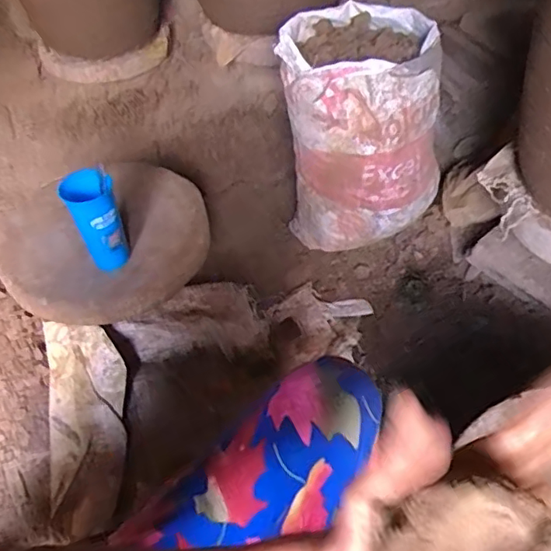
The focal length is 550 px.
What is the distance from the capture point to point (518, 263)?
3.183ft

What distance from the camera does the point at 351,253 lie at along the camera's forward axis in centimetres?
115.8

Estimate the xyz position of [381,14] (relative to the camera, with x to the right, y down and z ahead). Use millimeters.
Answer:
(201, -496, 1035)

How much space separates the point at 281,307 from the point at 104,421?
380 mm

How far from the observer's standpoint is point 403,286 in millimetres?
1080

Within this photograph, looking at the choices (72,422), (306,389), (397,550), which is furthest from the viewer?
(72,422)

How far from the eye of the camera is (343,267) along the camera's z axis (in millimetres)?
1128

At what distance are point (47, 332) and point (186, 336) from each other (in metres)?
0.23

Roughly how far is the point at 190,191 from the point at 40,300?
329mm

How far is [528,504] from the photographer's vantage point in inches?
8.61

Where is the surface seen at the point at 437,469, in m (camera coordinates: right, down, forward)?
(0.064, 0.076, 0.220)

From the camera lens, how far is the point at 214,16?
53.31 inches

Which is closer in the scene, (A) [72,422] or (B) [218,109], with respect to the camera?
(A) [72,422]

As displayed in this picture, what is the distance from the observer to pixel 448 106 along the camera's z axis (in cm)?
133.2

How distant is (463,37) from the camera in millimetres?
1386

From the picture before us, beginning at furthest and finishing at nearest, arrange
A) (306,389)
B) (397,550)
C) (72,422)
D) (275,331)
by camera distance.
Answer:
(275,331), (72,422), (306,389), (397,550)

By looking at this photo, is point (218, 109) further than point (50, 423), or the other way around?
point (218, 109)

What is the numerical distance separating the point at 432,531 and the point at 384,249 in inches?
38.44

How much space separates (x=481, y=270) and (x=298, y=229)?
1.267 feet

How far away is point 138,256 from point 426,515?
0.75 m

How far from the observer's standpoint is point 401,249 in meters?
1.15

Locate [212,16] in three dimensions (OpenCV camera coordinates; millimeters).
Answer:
(-156, -642, 1354)
